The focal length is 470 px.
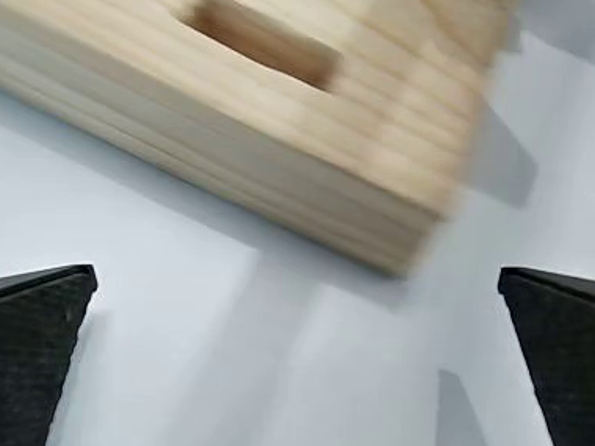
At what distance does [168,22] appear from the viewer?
0.109 metres

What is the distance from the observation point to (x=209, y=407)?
95 mm

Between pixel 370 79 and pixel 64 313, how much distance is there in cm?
8.2

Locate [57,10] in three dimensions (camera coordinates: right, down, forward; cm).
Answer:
(-5.2, -4.6, 10.5)

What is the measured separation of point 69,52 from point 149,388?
0.075 m

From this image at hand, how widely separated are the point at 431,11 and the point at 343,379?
0.099 metres

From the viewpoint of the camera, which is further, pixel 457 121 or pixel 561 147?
pixel 561 147

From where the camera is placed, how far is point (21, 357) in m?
0.073

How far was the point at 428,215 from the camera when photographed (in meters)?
0.102

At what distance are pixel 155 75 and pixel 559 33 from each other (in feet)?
0.564

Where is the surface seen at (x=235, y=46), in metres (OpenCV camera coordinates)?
(-0.016, -0.045, 0.122)

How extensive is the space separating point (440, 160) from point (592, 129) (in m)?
0.097

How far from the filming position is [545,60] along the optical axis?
185 millimetres

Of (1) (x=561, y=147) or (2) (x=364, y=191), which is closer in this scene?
(2) (x=364, y=191)

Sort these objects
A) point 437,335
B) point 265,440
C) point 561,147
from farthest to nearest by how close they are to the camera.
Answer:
point 561,147 > point 437,335 > point 265,440

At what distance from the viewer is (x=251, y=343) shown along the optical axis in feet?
0.342

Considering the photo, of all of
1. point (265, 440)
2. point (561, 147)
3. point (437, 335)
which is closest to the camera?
point (265, 440)

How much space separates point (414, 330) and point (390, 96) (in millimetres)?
56

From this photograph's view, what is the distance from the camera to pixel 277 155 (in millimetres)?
105

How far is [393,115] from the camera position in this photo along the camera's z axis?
4.30 inches

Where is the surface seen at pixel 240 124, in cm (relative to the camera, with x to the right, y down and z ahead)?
(-1.2, -2.1, 10.2)

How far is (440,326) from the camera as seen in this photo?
0.379ft

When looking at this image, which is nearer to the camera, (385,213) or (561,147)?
(385,213)
